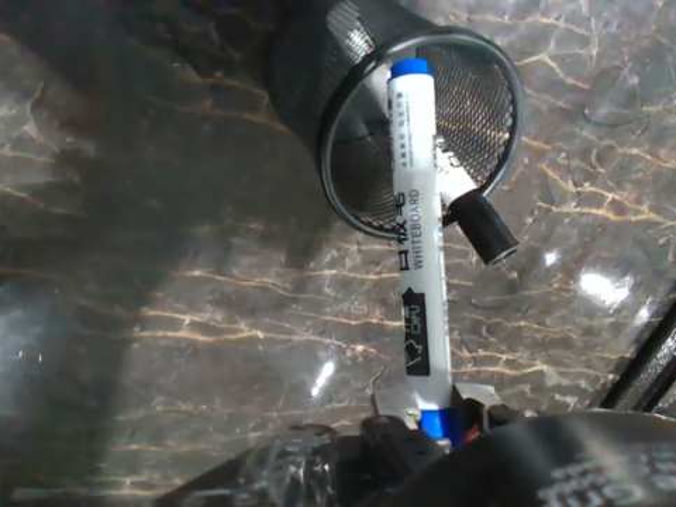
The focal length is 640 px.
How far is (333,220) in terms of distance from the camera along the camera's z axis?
37.7 centimetres

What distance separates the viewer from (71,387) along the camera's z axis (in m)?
0.384

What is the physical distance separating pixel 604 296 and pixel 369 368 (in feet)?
0.633

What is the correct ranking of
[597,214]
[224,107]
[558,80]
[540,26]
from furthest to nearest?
[597,214] > [558,80] > [540,26] > [224,107]

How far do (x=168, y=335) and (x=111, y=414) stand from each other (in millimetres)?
71

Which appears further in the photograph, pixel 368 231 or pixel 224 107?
pixel 224 107

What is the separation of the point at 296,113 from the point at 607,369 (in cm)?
38.4

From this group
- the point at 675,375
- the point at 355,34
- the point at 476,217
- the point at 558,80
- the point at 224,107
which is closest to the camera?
the point at 476,217

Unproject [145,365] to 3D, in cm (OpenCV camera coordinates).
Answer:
(-11.9, 6.9, 39.2)

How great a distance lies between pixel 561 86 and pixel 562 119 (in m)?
0.022

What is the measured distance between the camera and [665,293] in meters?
0.520

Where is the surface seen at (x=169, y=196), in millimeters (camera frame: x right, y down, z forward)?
(-89, -30, 335)

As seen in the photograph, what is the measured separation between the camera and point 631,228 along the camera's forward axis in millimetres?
465

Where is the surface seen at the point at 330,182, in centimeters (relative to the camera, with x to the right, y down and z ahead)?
(-0.3, -2.8, 24.8)

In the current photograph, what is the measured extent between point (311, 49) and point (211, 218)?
10.7 centimetres

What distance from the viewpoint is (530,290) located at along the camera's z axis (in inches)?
18.41

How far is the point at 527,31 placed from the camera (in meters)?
0.350

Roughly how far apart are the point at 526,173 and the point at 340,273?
0.133 m

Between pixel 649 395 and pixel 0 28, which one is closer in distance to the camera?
pixel 0 28

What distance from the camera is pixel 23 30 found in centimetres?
27.0

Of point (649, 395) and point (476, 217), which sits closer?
point (476, 217)

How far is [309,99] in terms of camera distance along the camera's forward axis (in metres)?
0.317

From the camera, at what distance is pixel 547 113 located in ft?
1.262
